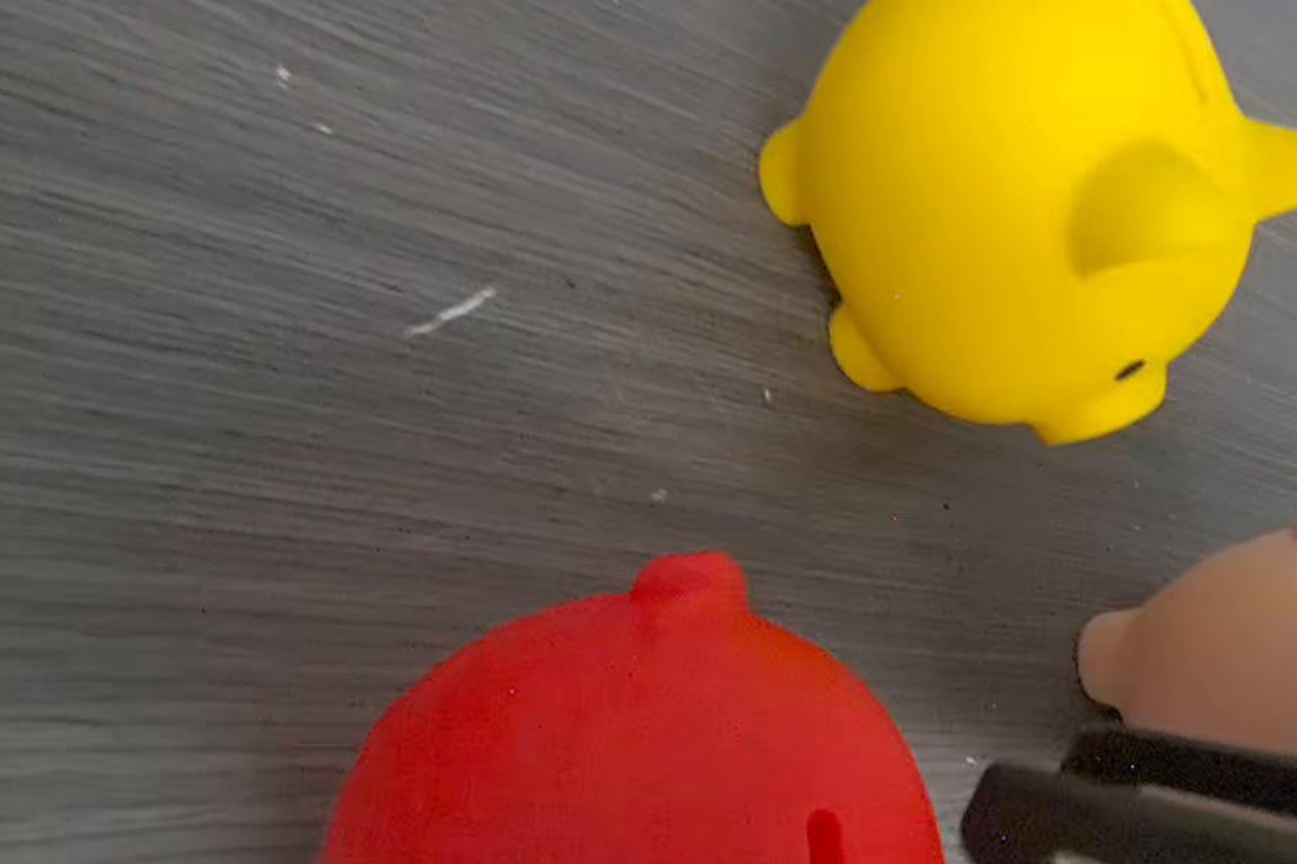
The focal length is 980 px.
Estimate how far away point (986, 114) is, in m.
0.21
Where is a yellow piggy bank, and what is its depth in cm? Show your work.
Pixel: (1028, 177)
Edge pixels: (845, 29), (1195, 338)
Apparent span = √((1195 - 845)² + (338 - 29)²) = 467 px
Actual span ≈ 10.5 cm
Distance = focal length · actual span / apparent span = 980 · 10.5 / 467 = 22.0 cm
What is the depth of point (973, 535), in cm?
29.3
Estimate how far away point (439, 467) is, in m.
0.21
